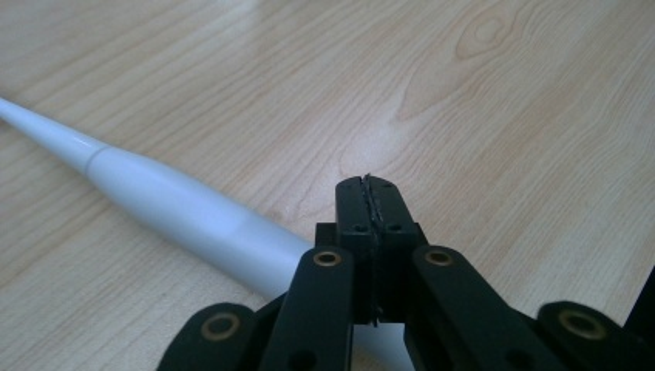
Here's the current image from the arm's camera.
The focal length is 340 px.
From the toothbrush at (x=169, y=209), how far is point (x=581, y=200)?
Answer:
7.0 inches
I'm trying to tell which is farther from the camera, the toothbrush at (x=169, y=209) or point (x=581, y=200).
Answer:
Point (x=581, y=200)
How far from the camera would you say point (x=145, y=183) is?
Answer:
4.7 inches
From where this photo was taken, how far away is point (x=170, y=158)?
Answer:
5.7 inches
